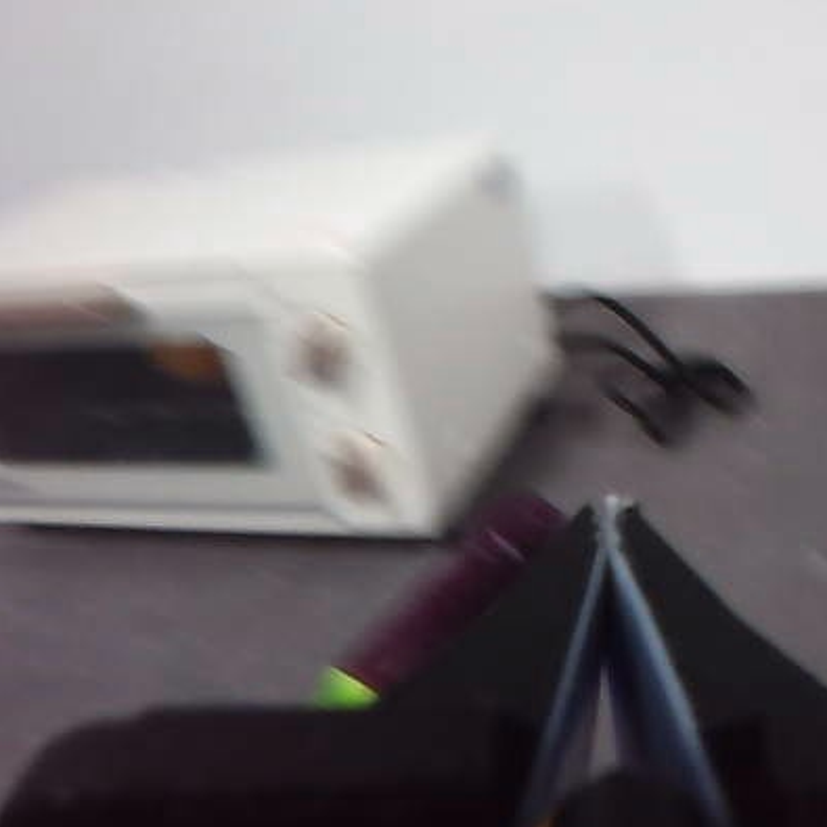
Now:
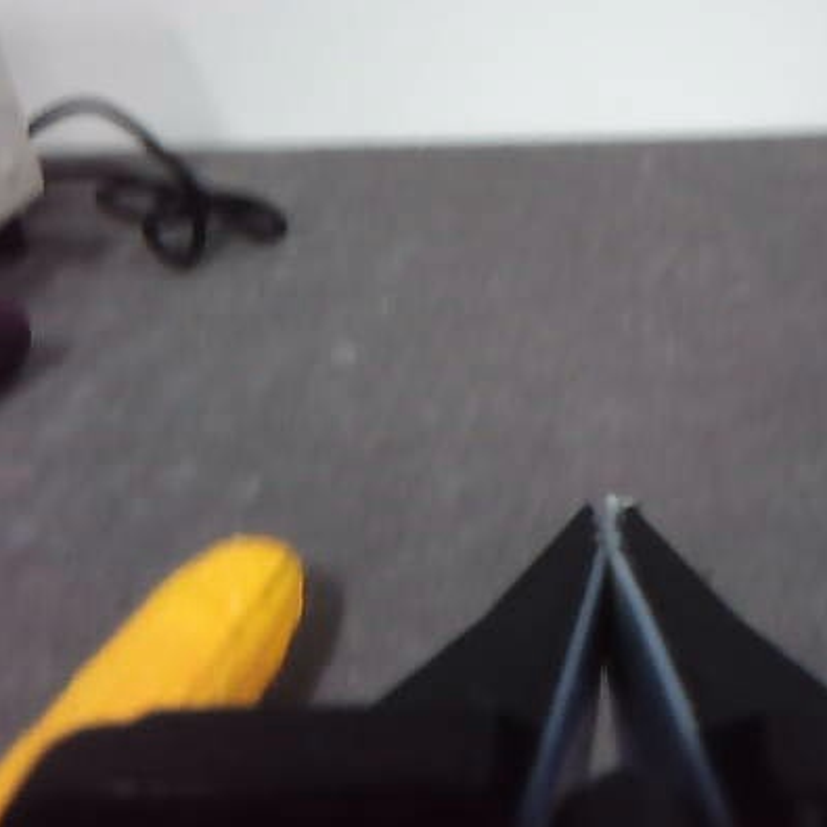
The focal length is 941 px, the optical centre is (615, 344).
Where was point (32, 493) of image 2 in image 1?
hidden
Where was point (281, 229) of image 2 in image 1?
[745, 399]
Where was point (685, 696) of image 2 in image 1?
on the gripper
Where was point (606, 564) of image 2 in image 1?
on the gripper
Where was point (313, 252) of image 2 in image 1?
[775, 429]
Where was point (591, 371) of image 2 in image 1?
out of view
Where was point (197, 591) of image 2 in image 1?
out of view
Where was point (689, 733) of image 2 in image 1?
on the gripper
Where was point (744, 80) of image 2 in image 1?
out of view
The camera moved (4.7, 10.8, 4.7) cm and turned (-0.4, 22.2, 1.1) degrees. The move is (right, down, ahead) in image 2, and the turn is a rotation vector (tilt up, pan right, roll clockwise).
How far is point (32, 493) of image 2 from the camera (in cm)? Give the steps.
Match in image 1: hidden, so can't triangulate
Estimated depth: about 36.8 cm
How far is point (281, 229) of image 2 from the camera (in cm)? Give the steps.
Match in image 1: (745, 399)
Lens distortion: small
Without the rotation = (745, 399) rotated by (0.4, -22.2, -1.1) degrees = (376, 395)
Parallax in y = 395 - 229 = 166 px
Pixels from centre = 395 - 344 = 51 px
Depth = (focal length * move down - pixels from centre * move ahead) / parallax = (941 * 10.8 - 51 * 4.7) / 166 = (10162.8 - 239.7) / 166 = 9923.1 / 166 = 59.8 cm
